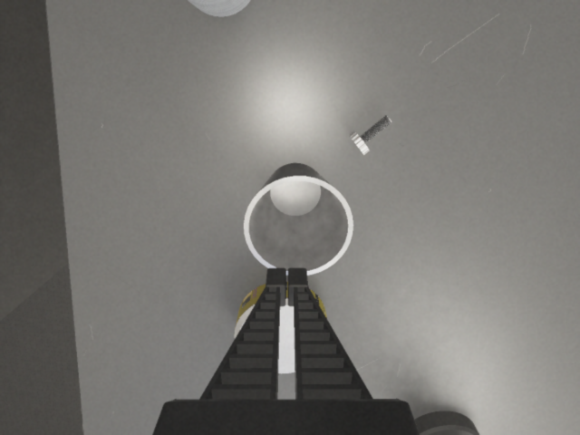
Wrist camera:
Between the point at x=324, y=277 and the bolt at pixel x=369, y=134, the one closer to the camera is the bolt at pixel x=369, y=134.
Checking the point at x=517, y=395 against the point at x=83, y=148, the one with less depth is the point at x=83, y=148.
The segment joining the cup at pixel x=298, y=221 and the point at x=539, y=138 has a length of 202 millimetres.
